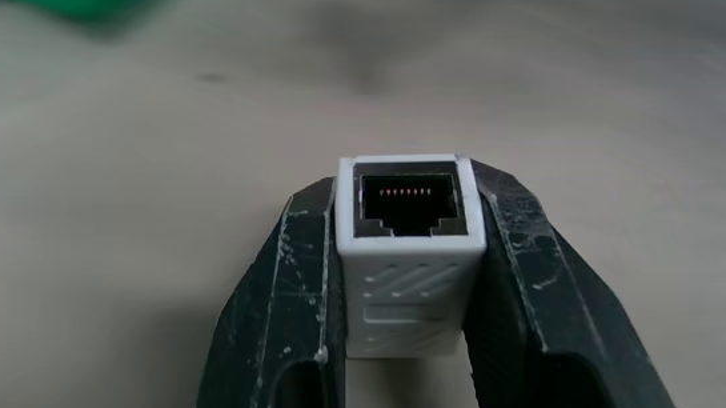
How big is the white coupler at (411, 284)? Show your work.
Physical span ~ 3.4 cm
Endpoints: (408, 155), (414, 356)
Span in the image = sqrt((414 - 408)**2 + (356 - 155)**2) = 201 px
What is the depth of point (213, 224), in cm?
10.7
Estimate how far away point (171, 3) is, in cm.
16.6
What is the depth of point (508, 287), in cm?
6.4
